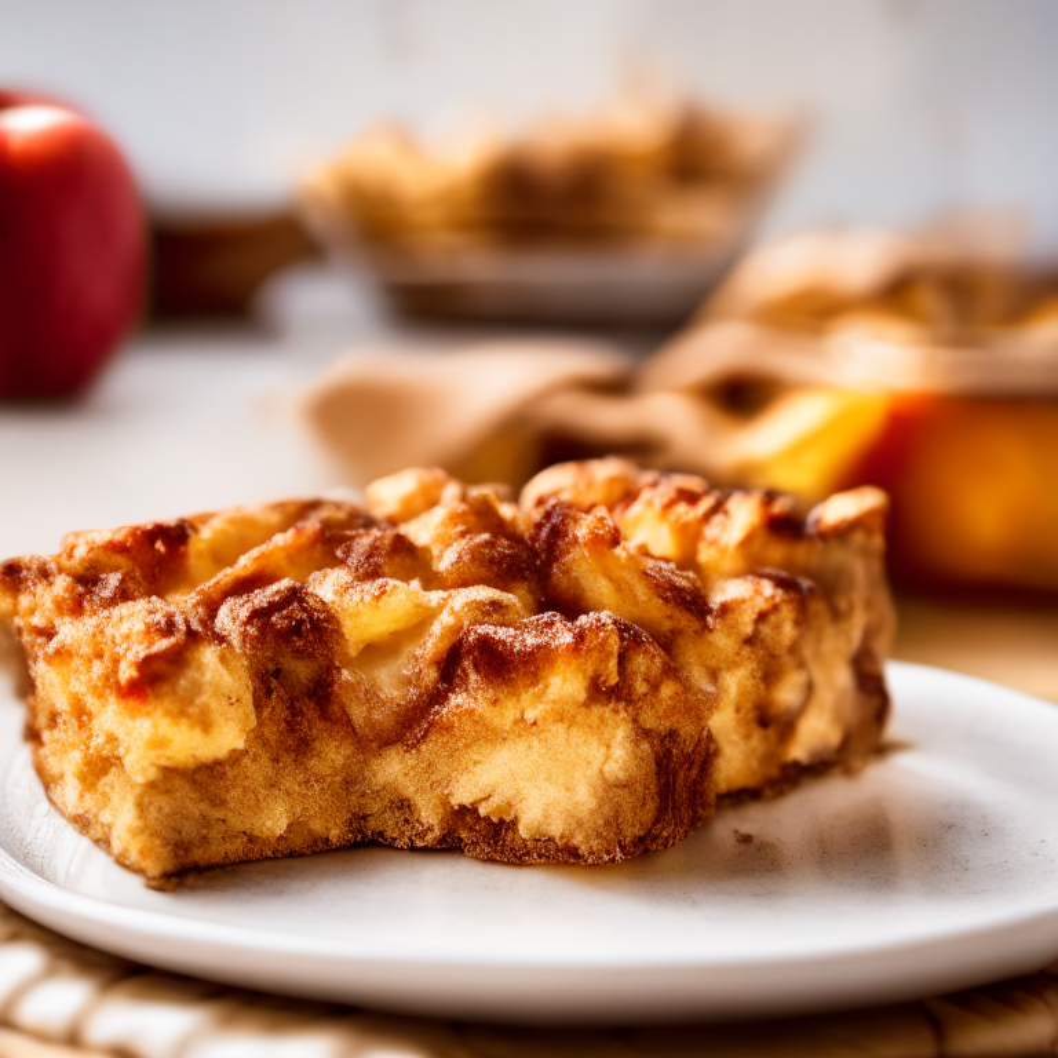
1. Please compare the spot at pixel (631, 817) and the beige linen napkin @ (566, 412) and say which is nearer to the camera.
the spot at pixel (631, 817)
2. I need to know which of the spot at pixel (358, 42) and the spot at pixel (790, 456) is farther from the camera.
the spot at pixel (358, 42)
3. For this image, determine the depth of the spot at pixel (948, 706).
48.9 centimetres
